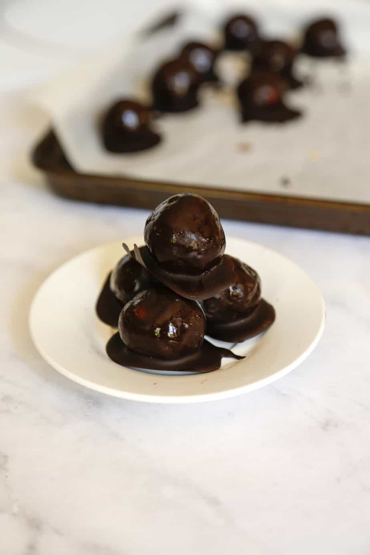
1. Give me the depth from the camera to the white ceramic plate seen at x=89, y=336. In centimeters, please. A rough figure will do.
About 44 centimeters from the camera.
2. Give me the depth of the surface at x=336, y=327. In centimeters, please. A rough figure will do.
About 47 centimeters from the camera.
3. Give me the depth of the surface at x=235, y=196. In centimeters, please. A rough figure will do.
About 54 centimeters from the camera.
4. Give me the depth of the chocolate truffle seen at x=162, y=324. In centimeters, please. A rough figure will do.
About 40 centimeters from the camera.
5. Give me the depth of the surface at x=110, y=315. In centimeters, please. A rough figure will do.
About 45 centimeters from the camera.
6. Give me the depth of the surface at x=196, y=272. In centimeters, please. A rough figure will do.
About 41 centimeters from the camera.
